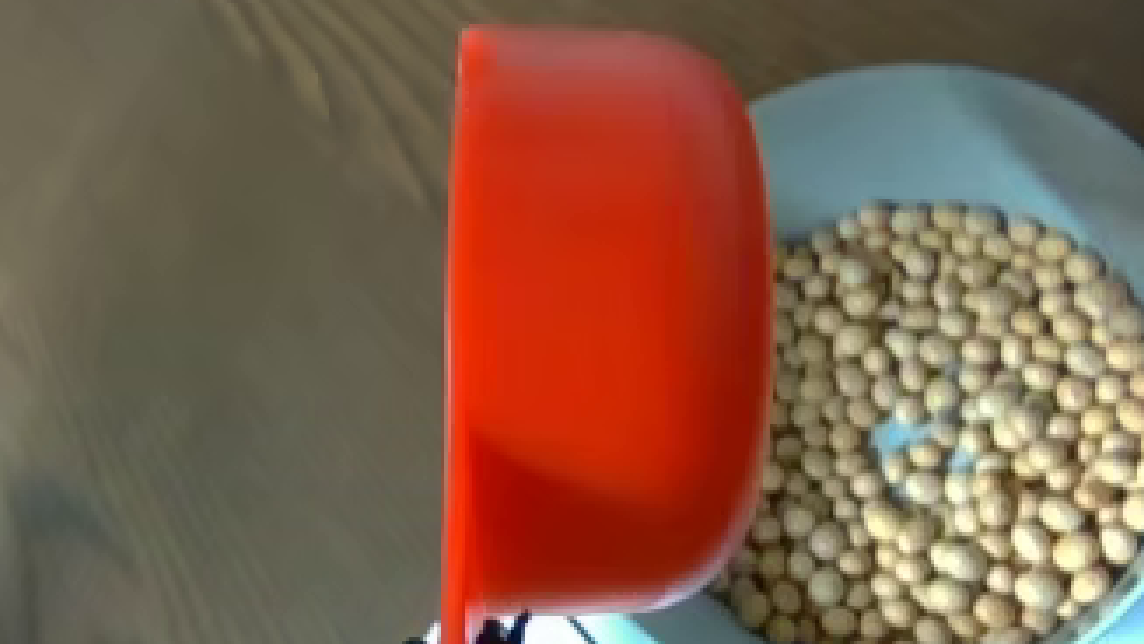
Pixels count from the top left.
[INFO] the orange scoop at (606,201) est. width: 28 millimetres.
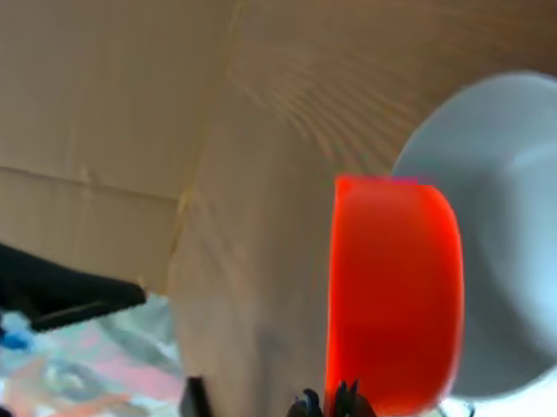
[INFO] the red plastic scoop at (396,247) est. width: 31 millimetres.
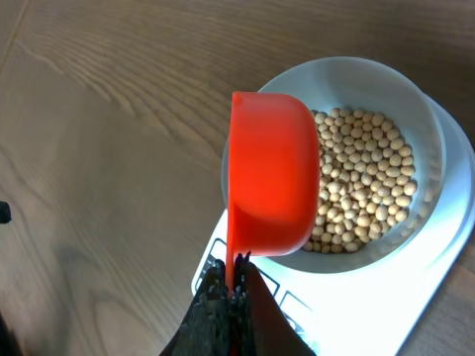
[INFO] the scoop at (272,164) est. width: 28 millimetres.
